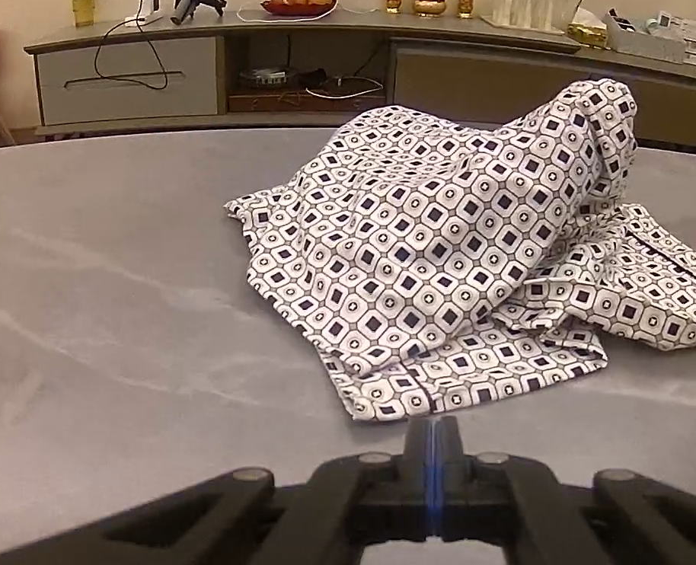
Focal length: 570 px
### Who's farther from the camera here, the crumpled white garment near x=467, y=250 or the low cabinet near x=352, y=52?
The low cabinet is the more distant one.

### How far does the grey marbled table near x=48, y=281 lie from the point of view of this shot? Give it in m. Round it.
Around 0.37 meters.

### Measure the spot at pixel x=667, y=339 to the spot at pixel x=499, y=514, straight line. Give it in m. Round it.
Estimated: 0.27 meters.

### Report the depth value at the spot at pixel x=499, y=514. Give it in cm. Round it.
Close to 9 centimeters.

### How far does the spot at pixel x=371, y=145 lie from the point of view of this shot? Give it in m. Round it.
Around 0.42 meters.

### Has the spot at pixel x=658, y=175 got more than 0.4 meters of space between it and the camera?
yes

